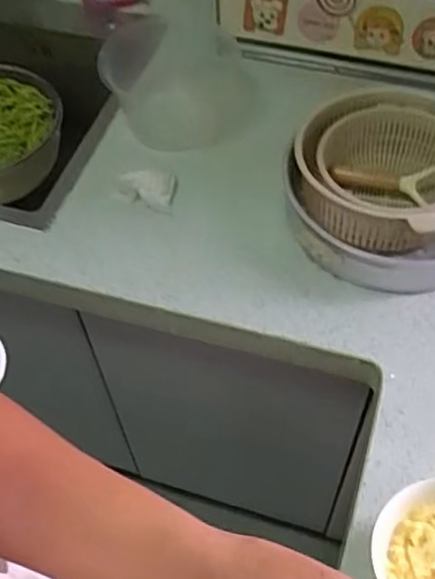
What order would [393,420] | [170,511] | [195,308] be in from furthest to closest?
[195,308], [393,420], [170,511]

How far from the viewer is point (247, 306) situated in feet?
2.393

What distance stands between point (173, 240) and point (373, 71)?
1.245 ft

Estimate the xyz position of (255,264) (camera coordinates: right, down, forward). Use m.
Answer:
(0.044, -0.027, 0.774)

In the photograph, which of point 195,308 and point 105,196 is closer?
point 195,308

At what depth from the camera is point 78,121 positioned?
110.0 centimetres

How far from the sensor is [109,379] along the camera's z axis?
0.852m

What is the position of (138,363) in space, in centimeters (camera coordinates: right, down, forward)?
(-10.0, 9.5, 83.1)

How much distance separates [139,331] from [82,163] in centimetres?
23.2

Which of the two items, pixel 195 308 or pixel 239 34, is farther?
pixel 239 34

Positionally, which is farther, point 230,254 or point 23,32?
point 23,32

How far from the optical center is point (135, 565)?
30.0 cm

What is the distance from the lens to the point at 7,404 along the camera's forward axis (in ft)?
1.250

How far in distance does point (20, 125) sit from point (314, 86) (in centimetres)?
44.9

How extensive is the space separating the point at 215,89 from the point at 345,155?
0.220 m

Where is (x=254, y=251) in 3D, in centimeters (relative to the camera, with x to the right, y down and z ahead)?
(4.3, -4.3, 78.3)

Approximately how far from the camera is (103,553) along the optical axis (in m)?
0.308

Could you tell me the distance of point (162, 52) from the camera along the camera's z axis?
3.115ft

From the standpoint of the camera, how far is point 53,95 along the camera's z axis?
1078 mm

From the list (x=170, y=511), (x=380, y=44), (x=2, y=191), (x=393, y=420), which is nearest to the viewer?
(x=170, y=511)

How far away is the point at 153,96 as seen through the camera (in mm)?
993

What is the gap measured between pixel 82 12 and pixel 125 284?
530 millimetres

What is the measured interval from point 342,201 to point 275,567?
0.498 meters
